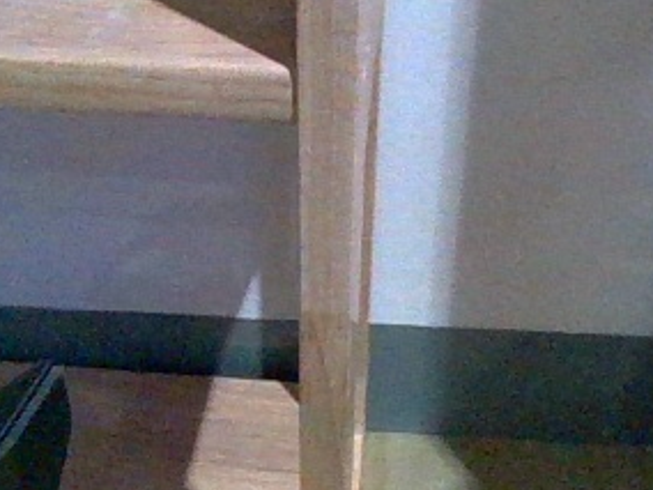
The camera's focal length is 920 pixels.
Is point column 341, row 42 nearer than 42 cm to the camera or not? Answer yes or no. Yes
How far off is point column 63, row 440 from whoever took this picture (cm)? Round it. 10
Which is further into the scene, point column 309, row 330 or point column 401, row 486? point column 401, row 486
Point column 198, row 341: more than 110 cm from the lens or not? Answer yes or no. No
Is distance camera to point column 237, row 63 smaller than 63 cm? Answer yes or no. Yes
